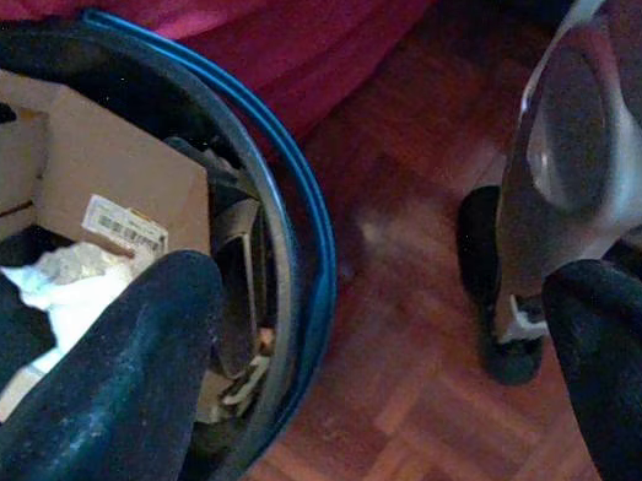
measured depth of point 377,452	0.52 metres
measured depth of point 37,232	0.42 metres
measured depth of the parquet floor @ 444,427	0.51 metres
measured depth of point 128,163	0.35 metres
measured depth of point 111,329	0.07 metres
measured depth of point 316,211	0.33 metres
